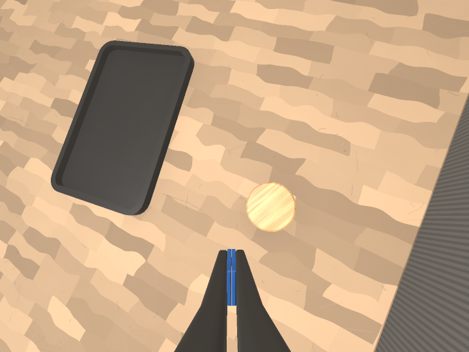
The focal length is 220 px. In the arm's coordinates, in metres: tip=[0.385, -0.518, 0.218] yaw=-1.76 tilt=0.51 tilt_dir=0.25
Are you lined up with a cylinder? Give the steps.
Cylinder: at (271, 206)
Where the gripper would land: (260, 238)
Gap right in the image ~ 0.015 m
Gap up in the image ~ 0.029 m
Image right, in the arm's axes = (cos(yaw), sin(yaw)) = (cos(-1.76), sin(-1.76)) = (-0.188, -0.982)
Image up, in the arm's axes = (-sin(yaw), cos(yaw)) = (0.982, -0.188)
Move = gap right * image right + gap up * image up = 0.015 * (-0.188, -0.982) + 0.029 * (0.982, -0.188) = (0.026, -0.020) m
New position = tip + move = (0.385, -0.518) + (0.026, -0.020) = (0.411, -0.538) m
Distance to move = sqrt(0.026**2 + (-0.020)**2) = 0.033 m
Lined up (within 0.02 m)? 0.033 >= 0.02, so no
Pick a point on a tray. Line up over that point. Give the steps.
Tray: at (124, 125)
Where the gripper would land: (260, 238)
Gap right in the image ~ -0.176 m
Gap up in the image ~ 0.142 m
Image right, in the arm's axes = (cos(yaw), sin(yaw)) = (cos(-1.76), sin(-1.76)) = (-0.188, -0.982)
Image up, in the arm's axes = (-sin(yaw), cos(yaw)) = (0.982, -0.188)
Move = gap right * image right + gap up * image up = -0.176 * (-0.188, -0.982) + 0.142 * (0.982, -0.188) = (0.173, 0.146) m
New position = tip + move = (0.385, -0.518) + (0.173, 0.146) = (0.558, -0.372) m
Distance to move = sqrt(0.173**2 + 0.146**2) = 0.226 m
Already lined up (within 0.02 m)? 0.226 >= 0.02, so no
